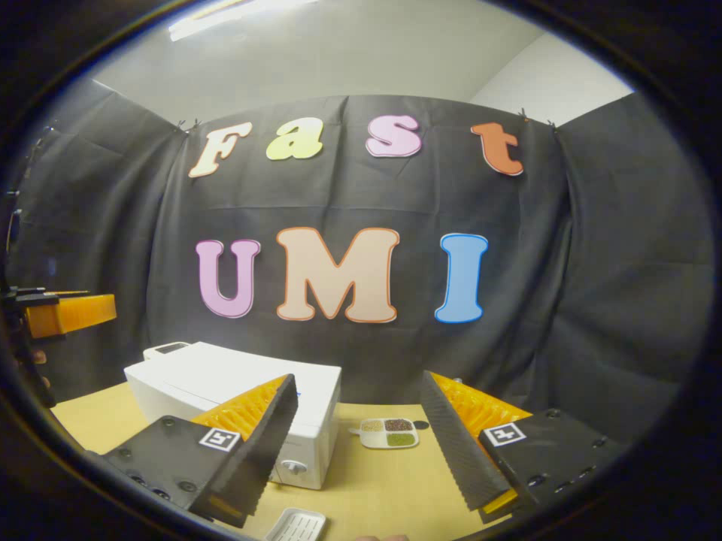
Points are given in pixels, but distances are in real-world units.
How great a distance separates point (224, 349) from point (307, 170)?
70.2cm

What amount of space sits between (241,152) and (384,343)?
3.303 ft

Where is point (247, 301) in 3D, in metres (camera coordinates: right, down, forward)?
(-0.390, 0.120, 0.755)

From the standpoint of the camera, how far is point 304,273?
73.6 centimetres

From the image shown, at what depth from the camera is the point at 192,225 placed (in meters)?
0.780

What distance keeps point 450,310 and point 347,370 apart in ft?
1.344

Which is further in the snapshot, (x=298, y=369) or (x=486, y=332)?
(x=486, y=332)

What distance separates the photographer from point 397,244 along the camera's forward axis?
719 millimetres

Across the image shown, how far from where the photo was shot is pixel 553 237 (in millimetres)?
660

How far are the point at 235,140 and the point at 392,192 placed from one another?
74.8 cm

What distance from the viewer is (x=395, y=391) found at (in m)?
0.741

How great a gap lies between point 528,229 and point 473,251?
24.5 cm

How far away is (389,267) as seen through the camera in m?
0.719

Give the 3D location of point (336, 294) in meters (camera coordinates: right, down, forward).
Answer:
(-0.075, 0.082, 0.731)

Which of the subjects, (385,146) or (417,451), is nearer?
(417,451)

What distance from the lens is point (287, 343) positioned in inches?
29.86

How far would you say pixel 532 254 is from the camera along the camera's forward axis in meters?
0.672

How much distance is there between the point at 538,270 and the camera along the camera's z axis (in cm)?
67.7

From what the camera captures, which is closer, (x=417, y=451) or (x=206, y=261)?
(x=417, y=451)

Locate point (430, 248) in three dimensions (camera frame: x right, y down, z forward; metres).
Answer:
(0.212, -0.077, 0.712)

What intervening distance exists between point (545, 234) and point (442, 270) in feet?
1.399
